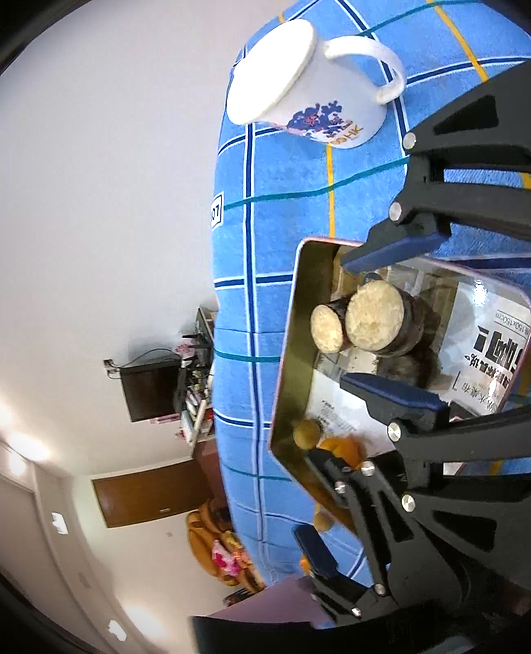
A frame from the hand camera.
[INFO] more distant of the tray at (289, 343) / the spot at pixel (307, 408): spot at pixel (307, 408)
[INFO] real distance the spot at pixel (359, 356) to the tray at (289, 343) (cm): 5.6
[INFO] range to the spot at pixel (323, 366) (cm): 22.0
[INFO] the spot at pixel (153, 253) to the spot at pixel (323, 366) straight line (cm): 118.0
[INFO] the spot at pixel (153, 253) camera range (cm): 110.2
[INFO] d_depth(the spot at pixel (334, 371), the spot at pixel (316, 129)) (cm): 7.2
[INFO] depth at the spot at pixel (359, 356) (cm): 19.0
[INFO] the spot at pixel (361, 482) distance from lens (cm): 9.9
